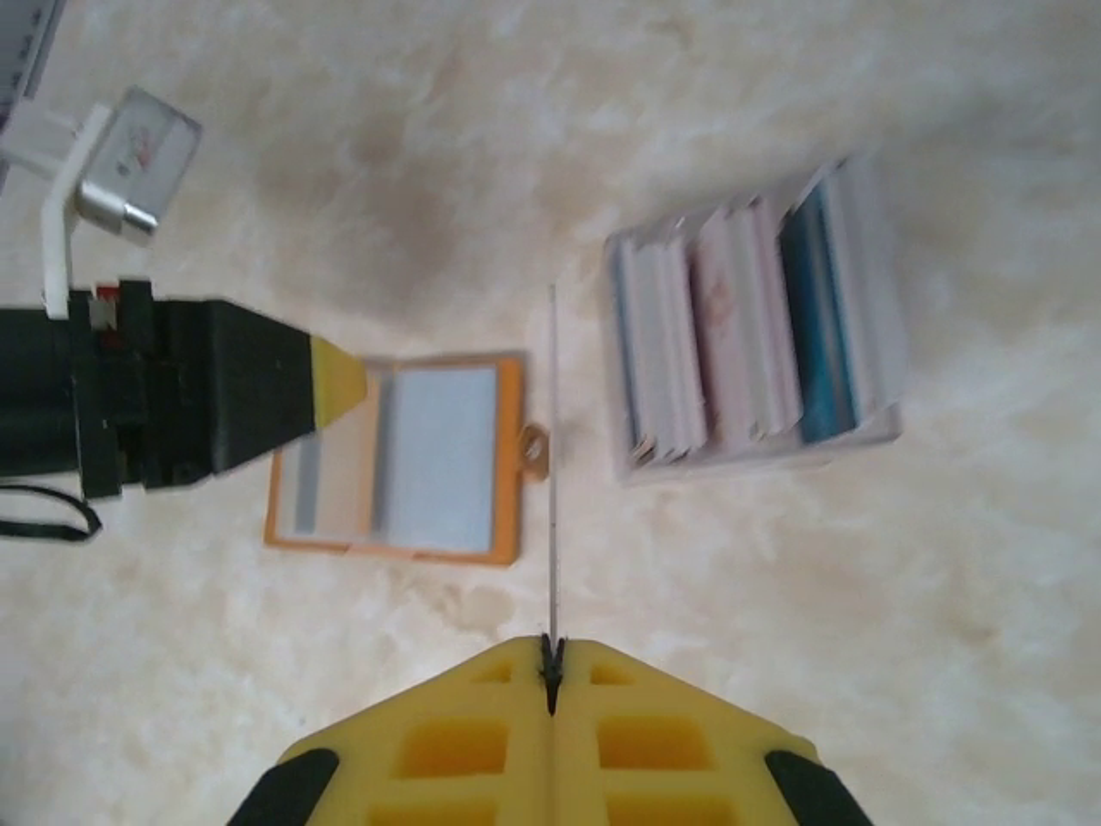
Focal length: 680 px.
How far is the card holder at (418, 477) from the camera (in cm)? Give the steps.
Real span ≈ 10.5 cm
Edge pixels: (402, 556), (417, 360)
Span in pixels = √((417 − 402)² + (556 − 360)²) = 197 px
Depth = focal length × real span ÷ span in pixels = 680 × 10.5 ÷ 197 = 36.2 cm
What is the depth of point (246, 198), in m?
0.44
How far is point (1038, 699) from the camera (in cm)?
25.3
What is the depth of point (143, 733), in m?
0.41
